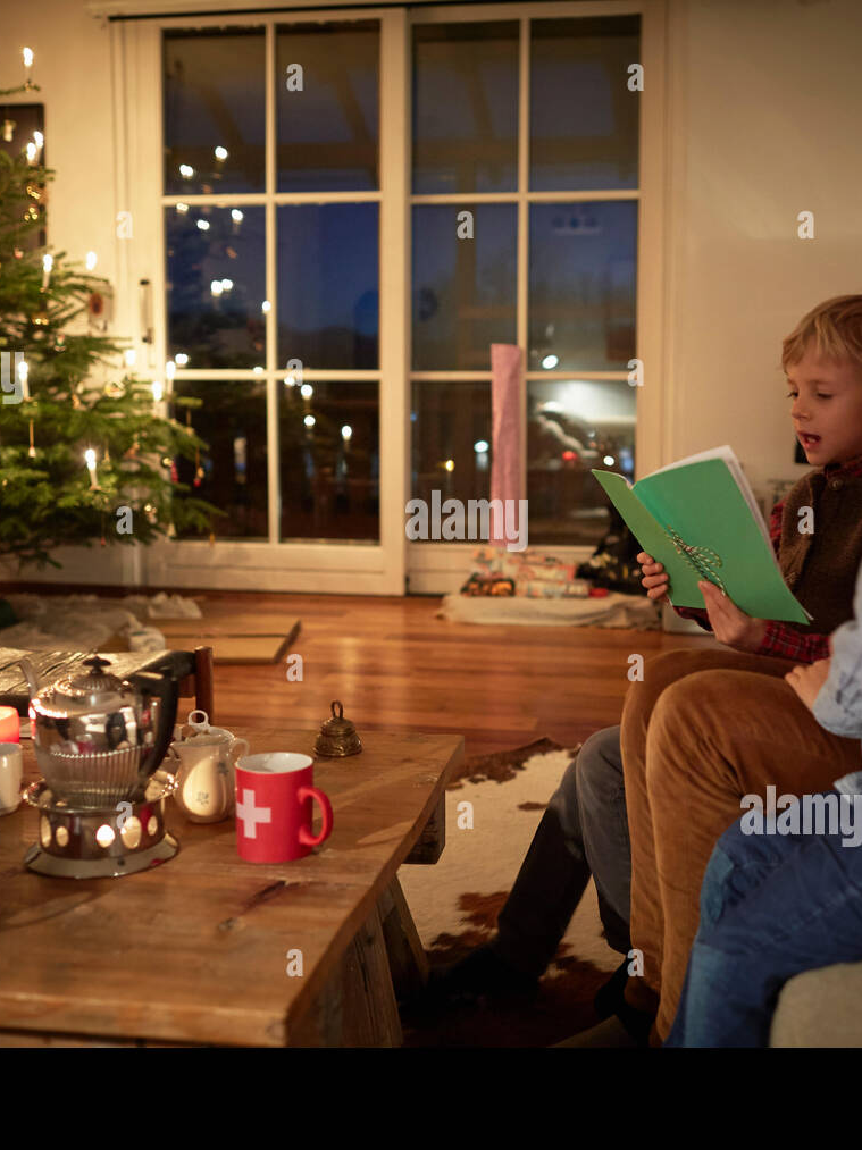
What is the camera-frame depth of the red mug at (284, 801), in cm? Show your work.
Edge pixels: (283, 752), (283, 862)
True size parallel to the image plane ~ 9.8 cm
Apparent size = 862 - 752 = 110 px
Focal length ~ 1130 px
Distance = focal length * true size / apparent size = 1130 * 9.8 / 110 = 100.7 cm
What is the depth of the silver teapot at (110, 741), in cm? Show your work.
Edge pixels: (30, 716), (176, 716)
True size parallel to the image plane ~ 12.8 cm
Apparent size = 176 - 30 = 146 px
Distance = focal length * true size / apparent size = 1130 * 12.8 / 146 = 99.1 cm
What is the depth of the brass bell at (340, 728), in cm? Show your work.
Edge pixels: (337, 699), (337, 758)
True size parallel to the image plane ~ 6.9 cm
Apparent size = 758 - 699 = 59 px
Distance = focal length * true size / apparent size = 1130 * 6.9 / 59 = 132.2 cm
